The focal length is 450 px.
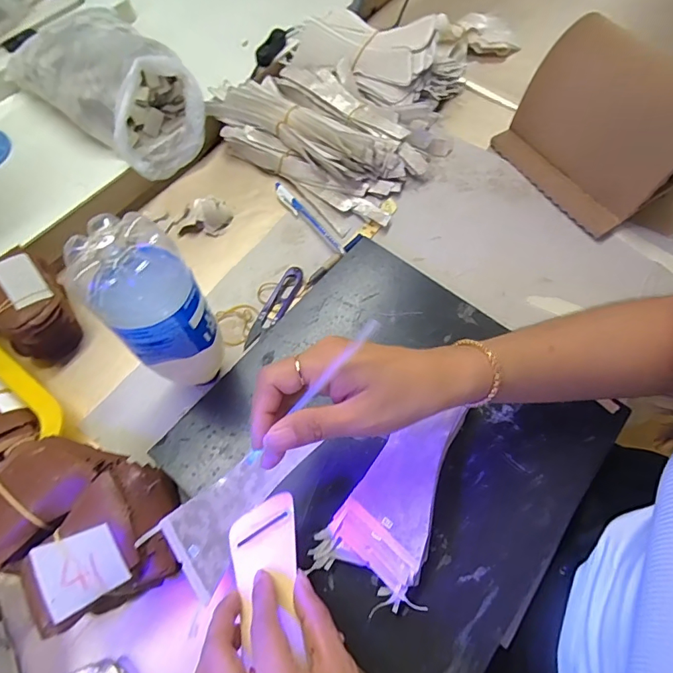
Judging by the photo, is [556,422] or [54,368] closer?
[556,422]

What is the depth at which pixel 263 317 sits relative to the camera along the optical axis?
0.465m

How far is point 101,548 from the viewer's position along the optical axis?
0.299 meters

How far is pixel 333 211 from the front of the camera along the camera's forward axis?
20.58 inches

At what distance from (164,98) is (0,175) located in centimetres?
20.7

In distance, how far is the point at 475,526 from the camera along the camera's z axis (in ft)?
1.194

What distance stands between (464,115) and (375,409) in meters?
0.501

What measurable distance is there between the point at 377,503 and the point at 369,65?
20.47 inches

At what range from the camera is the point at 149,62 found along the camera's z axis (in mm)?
482

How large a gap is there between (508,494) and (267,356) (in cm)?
24.0

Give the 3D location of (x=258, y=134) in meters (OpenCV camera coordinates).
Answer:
(-0.093, -0.241, 0.543)

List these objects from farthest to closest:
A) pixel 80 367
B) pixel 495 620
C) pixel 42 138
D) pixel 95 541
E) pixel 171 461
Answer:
1. pixel 42 138
2. pixel 80 367
3. pixel 171 461
4. pixel 495 620
5. pixel 95 541

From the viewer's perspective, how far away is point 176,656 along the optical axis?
344mm

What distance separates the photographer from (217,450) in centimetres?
38.8

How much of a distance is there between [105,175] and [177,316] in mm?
306

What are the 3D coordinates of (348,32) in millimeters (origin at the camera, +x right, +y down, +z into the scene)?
(15, -382, 572)

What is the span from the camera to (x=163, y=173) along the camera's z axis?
21.18 inches

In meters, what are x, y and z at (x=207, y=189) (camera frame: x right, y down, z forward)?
(-0.154, -0.175, 0.541)

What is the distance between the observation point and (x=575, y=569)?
36.4cm

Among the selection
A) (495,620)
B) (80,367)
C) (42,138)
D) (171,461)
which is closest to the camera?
(495,620)

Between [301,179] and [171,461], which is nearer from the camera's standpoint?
[171,461]

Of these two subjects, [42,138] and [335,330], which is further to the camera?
[42,138]

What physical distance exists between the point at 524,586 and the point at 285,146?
499mm
